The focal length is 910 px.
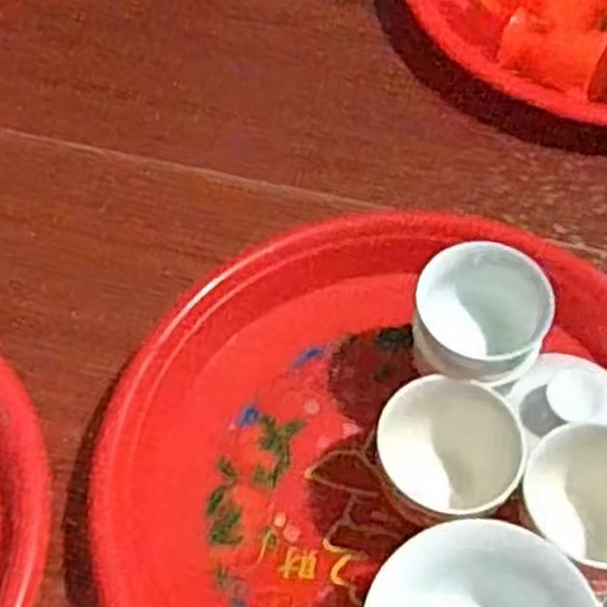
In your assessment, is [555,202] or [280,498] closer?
[280,498]

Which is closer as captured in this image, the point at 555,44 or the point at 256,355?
the point at 256,355

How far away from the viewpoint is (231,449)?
1.318 ft

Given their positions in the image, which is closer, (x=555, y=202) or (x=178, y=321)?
(x=178, y=321)

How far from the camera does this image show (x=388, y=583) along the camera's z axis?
32.2 cm

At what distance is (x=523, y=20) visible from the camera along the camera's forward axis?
50.7 centimetres

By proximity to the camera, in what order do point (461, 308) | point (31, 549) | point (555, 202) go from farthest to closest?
point (555, 202)
point (461, 308)
point (31, 549)

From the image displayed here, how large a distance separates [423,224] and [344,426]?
103mm

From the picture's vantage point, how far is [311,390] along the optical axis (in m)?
0.42

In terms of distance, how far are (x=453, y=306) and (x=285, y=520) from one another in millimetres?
115

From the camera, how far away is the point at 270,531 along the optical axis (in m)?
0.38

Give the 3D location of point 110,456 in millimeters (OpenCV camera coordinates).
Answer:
(-77, 61, 376)

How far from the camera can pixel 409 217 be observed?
43.3cm

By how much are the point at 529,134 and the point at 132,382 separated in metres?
0.27

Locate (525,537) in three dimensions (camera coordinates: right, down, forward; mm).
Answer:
(82, 86, 334)

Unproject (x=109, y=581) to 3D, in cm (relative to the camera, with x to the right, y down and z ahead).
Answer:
(-7.1, 10.2, 34.8)

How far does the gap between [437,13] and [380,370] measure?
0.23 metres

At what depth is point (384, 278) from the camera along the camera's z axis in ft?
1.42

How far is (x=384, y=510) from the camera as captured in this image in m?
0.39

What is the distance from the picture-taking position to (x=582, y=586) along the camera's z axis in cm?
31.9

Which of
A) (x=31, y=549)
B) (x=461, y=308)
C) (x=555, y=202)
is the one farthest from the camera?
(x=555, y=202)
